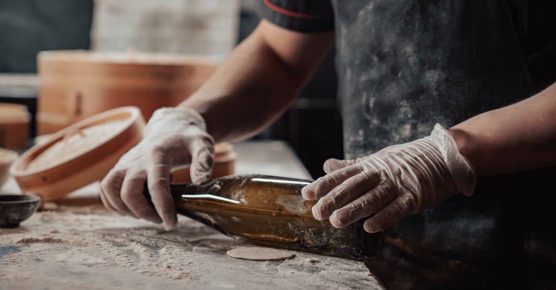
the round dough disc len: 3.1 inches
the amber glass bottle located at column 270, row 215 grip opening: 3.3 inches
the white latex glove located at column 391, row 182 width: 3.4 inches
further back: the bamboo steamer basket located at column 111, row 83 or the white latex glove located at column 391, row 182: the bamboo steamer basket
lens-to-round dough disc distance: 36.5 inches
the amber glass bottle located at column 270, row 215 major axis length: 11.3 inches
